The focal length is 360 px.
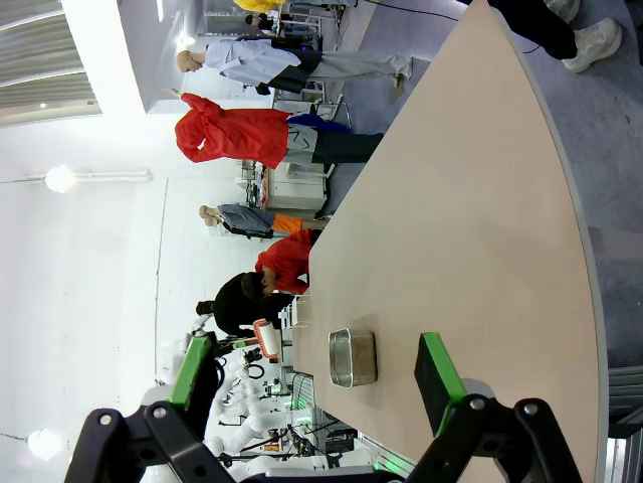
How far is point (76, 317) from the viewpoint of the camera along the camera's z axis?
4000 mm

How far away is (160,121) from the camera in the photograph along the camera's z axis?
415.6 centimetres

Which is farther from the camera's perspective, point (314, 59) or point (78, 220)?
point (78, 220)

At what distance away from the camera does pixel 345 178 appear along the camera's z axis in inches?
164.21

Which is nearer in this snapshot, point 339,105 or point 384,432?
point 384,432

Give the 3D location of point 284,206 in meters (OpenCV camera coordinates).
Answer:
(-0.521, -0.583, 5.014)

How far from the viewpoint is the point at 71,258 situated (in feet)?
13.81

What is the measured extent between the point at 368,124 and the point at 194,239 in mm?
2981

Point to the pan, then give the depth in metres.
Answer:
(352,356), 0.690 metres

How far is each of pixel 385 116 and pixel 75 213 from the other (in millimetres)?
4409

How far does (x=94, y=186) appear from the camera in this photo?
465.2cm

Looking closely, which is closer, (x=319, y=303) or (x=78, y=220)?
(x=319, y=303)

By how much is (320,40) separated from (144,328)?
463.0 centimetres

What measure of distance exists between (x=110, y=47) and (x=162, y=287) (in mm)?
3093

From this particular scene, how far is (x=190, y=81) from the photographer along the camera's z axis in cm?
450.3

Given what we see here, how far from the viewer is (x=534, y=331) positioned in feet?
1.00

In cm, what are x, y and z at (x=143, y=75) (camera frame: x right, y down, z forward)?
(-207.7, -200.1, 353.6)

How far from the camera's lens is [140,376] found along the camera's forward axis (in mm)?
4087
